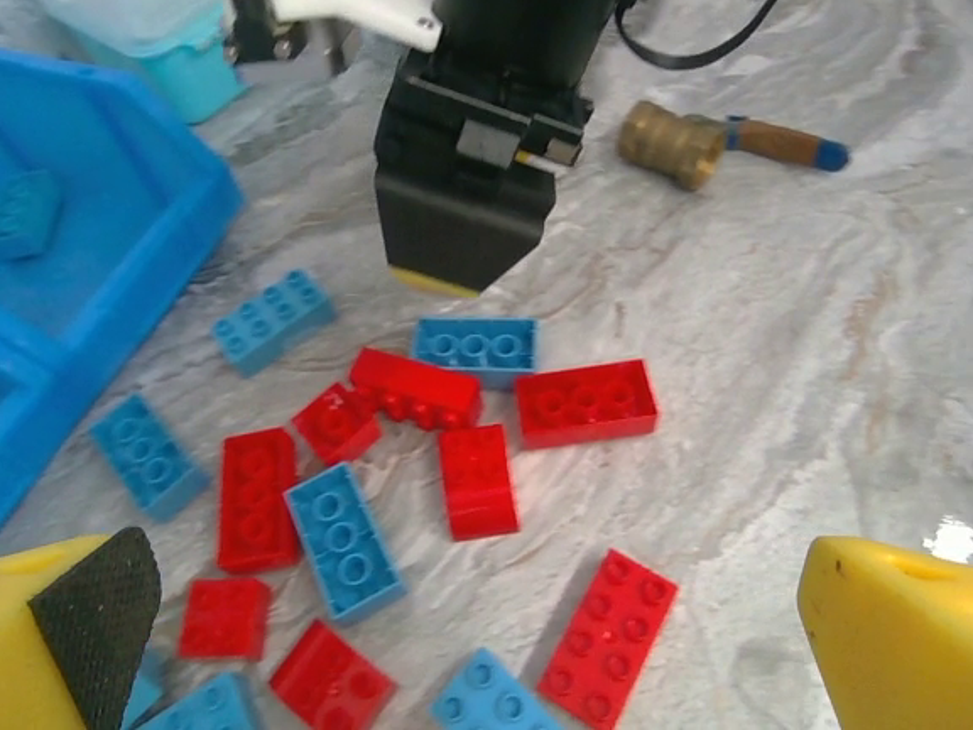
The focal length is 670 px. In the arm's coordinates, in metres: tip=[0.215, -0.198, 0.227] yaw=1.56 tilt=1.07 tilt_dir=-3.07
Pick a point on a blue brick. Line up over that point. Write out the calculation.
Blue brick: pixel (345, 548)
Where the gripper would land: (550, 714)
Gap right in the image ≈ -0.085 m
Gap up in the image ≈ 0.063 m
Image right, in the arm's axes = (cos(yaw), sin(yaw)) = (cos(1.56), sin(1.56)) = (0.011, 1.000)
Image up, in the arm's axes = (-sin(yaw), cos(yaw)) = (-1.000, 0.011)
Move = gap right · image right + gap up · image up = -0.085 · (0.011, 1.000) + 0.063 · (-1.000, 0.011) = (-0.064, -0.084) m
New position = tip + move = (0.215, -0.198) + (-0.064, -0.084) = (0.151, -0.282) m
Distance to move = √((-0.064)² + (-0.084)²) = 0.106 m
Lined up to begin with (within 0.02 m)? 0.106 ≥ 0.02, so no
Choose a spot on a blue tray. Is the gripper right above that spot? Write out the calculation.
Blue tray: pixel (19, 340)
Where the gripper would land: (550, 714)
Gap right in the image ≈ -0.239 m
Gap up in the image ≈ 0.150 m
Image right, in the arm's axes = (cos(yaw), sin(yaw)) = (cos(1.56), sin(1.56)) = (0.011, 1.000)
Image up, in the arm's axes = (-sin(yaw), cos(yaw)) = (-1.000, 0.011)
Move = gap right · image right + gap up · image up = -0.239 · (0.011, 1.000) + 0.150 · (-1.000, 0.011) = (-0.153, -0.237) m
New position = tip + move = (0.215, -0.198) + (-0.153, -0.237) = (0.062, -0.435) m
Distance to move = √((-0.153)² + (-0.237)²) = 0.282 m
Lined up (within 0.02 m)? 0.282 ≥ 0.02, so no
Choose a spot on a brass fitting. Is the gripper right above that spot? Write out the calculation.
Brass fitting: pixel (664, 142)
Where the gripper would land: (550, 714)
Gap right in the image ≈ 0.090 m
Gap up in the image ≈ 0.294 m
Image right, in the arm's axes = (cos(yaw), sin(yaw)) = (cos(1.56), sin(1.56)) = (0.011, 1.000)
Image up, in the arm's axes = (-sin(yaw), cos(yaw)) = (-1.000, 0.011)
Move = gap right · image right + gap up · image up = 0.090 · (0.011, 1.000) + 0.294 · (-1.000, 0.011) = (-0.293, 0.093) m
New position = tip + move = (0.215, -0.198) + (-0.293, 0.093) = (-0.078, -0.105) m
Distance to move = √((-0.293)² + 0.093²) = 0.307 m
Lined up (within 0.02 m)? 0.307 ≥ 0.02, so no
